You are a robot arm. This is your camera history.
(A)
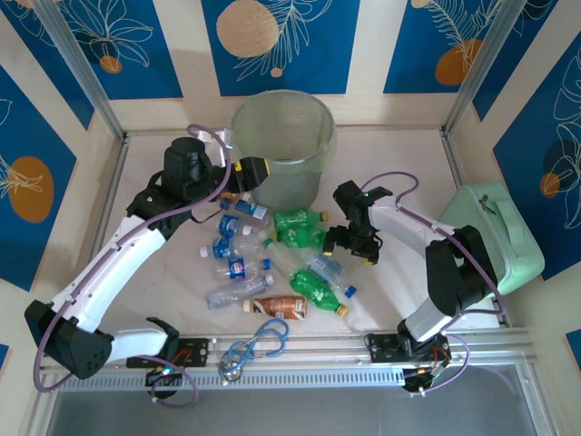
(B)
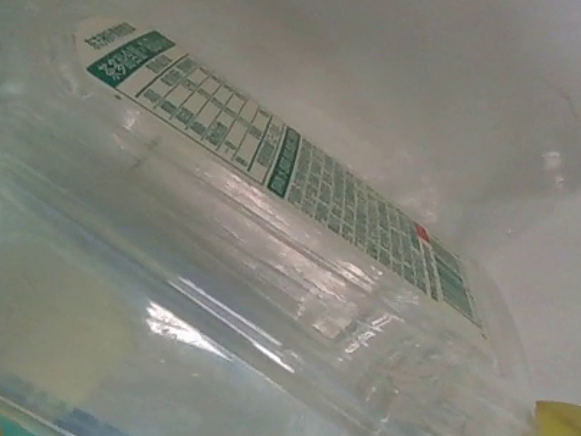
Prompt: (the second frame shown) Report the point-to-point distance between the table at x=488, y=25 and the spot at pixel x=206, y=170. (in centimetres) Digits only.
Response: 6.1

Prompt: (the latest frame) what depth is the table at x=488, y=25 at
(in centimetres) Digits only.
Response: 10.6

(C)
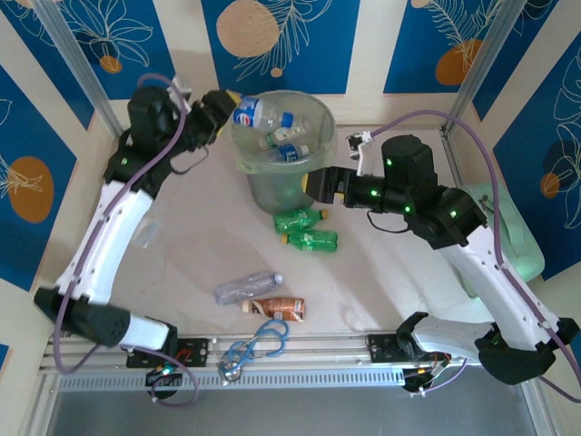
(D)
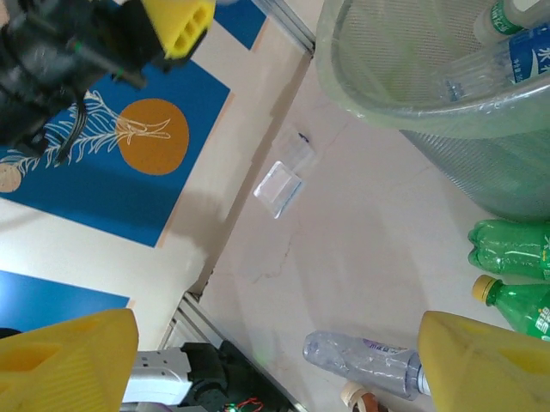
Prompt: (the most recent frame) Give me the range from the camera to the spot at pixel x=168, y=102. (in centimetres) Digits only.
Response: 72.2

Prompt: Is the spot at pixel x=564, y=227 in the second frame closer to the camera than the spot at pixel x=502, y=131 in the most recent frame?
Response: Yes.

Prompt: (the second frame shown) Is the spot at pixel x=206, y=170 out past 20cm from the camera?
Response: No.

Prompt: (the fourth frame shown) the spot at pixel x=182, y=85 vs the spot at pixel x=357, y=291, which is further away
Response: spot at pixel x=182, y=85

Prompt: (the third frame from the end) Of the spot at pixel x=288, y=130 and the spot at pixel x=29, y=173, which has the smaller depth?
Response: spot at pixel x=29, y=173

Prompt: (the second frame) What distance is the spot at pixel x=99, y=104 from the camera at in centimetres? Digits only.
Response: 7.9

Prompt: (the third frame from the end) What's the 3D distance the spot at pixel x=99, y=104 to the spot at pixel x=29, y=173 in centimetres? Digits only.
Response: 1.4

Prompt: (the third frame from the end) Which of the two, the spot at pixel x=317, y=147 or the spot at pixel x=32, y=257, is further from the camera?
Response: spot at pixel x=317, y=147

